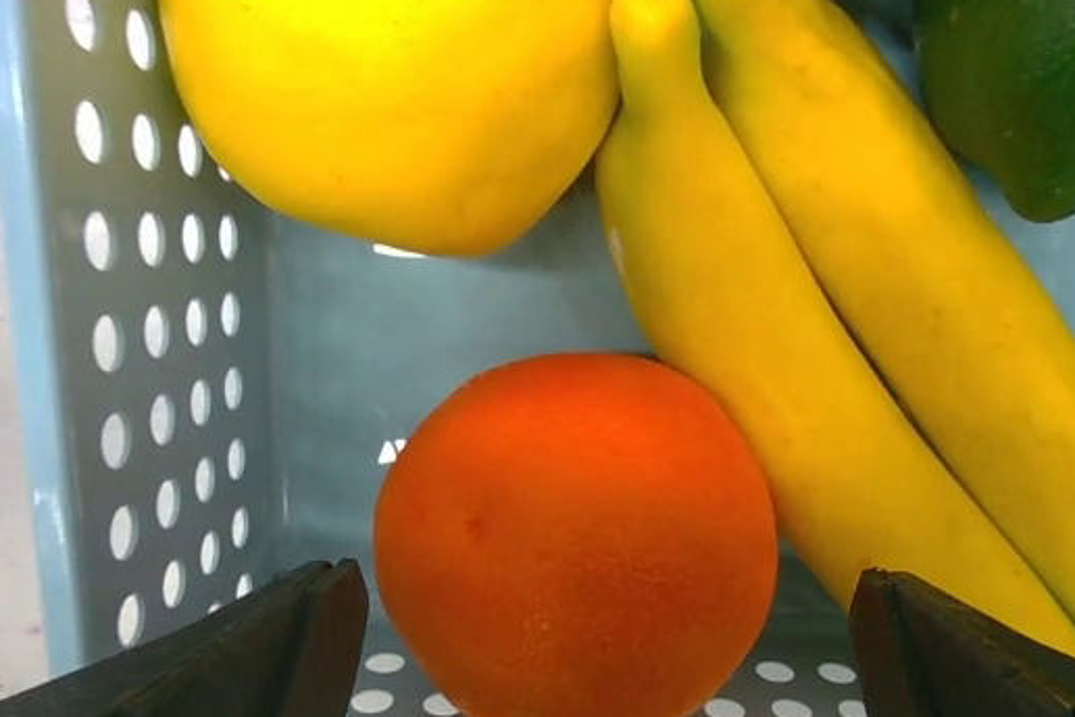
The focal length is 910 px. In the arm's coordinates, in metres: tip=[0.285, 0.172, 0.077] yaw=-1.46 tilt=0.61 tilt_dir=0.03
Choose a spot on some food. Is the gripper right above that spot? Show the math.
Food: pixel (576, 522)
Spot straight below the gripper: (604, 580)
Gap right in the image ≈ -0.004 m
Gap up in the image ≈ 0.009 m
Image right, in the arm's axes = (cos(yaw), sin(yaw)) = (cos(-1.46), sin(-1.46)) = (0.111, -0.994)
Image up, in the arm's axes = (-sin(yaw), cos(yaw)) = (0.994, 0.111)
Move = gap right × image right + gap up × image up = -0.004 × (0.111, -0.994) + 0.009 × (0.994, 0.111) = (0.009, 0.005) m
New position = tip + move = (0.285, 0.172) + (0.009, 0.005) = (0.294, 0.177) m
Distance to move = √(0.009² + 0.005²) = 0.010 m
Lined up (within 0.02 m)? 0.010 < 0.02, so yes
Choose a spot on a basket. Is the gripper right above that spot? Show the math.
Basket: pixel (244, 344)
Spot straight below the gripper: (604, 580)
Gap right in the image ≈ -0.074 m
Gap up in the image ≈ 0.031 m
Image right, in the arm's axes = (cos(yaw), sin(yaw)) = (cos(-1.46), sin(-1.46)) = (0.111, -0.994)
Image up, in the arm's axes = (-sin(yaw), cos(yaw)) = (0.994, 0.111)
Move = gap right × image right + gap up × image up = -0.074 × (0.111, -0.994) + 0.031 × (0.994, 0.111) = (0.023, 0.077) m
New position = tip + move = (0.285, 0.172) + (0.023, 0.077) = (0.308, 0.249) m
Distance to move = √(0.023² + 0.077²) = 0.080 m
Lined up (within 0.02 m)? 0.080 ≥ 0.02, so no
